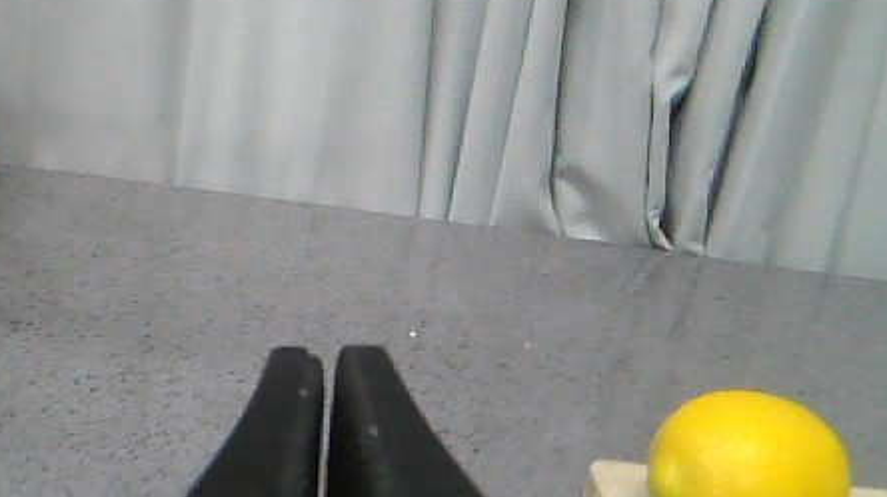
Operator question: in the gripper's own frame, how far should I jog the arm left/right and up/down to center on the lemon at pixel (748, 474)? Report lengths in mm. Right: 163mm; down: 181mm.
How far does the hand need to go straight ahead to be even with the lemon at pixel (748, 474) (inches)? Roughly 8.3in.
